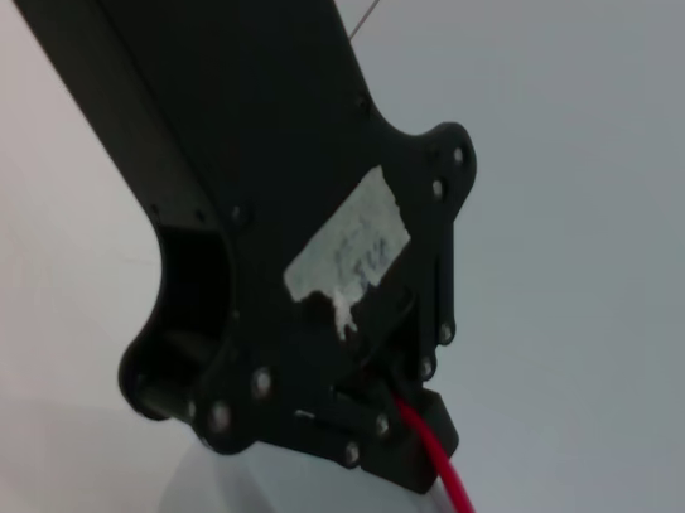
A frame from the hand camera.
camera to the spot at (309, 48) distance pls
3.9 in.
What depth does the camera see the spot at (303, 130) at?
3.9 in.
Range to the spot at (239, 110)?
3.6 in.
